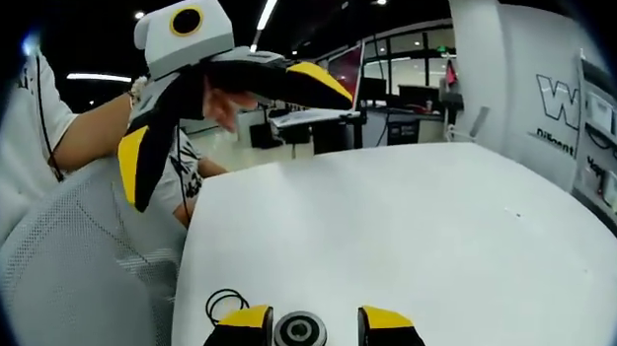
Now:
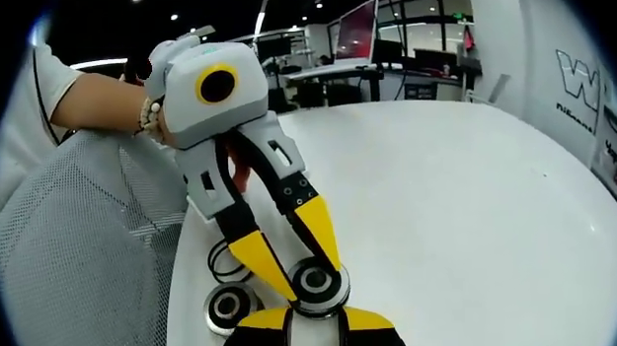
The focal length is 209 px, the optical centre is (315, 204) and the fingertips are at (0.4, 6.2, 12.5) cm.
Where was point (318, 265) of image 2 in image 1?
[302, 318]
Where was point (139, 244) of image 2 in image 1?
[139, 287]
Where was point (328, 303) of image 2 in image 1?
out of view
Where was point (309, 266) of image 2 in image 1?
[294, 319]
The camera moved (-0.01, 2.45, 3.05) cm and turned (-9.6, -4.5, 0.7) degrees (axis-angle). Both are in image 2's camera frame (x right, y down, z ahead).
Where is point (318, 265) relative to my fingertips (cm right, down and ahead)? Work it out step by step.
Match in image 1: (302, 318)
Lens distortion: too large to triangulate
Depth ~ 13.4 cm
Right of the camera ~ 0.2 cm
Down from the camera ~ 4.1 cm
From the fingertips = (right, down, depth) - fingertips = (0.2, 4.1, 13.4) - (0.4, 6.2, 12.5) = (-0.2, -2.1, 0.9) cm
Between the fingers? no
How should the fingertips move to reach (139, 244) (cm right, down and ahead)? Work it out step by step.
Match in image 1: (139, 287)
Lens distortion: too large to triangulate
Depth ~ 17.6 cm
Right of the camera ~ -20.5 cm
Down from the camera ~ 4.8 cm
From the fingertips = (right, down, depth) - fingertips = (-20.5, 4.8, 17.6) - (0.4, 6.2, 12.5) = (-20.9, -1.4, 5.1) cm
Between the fingers? no
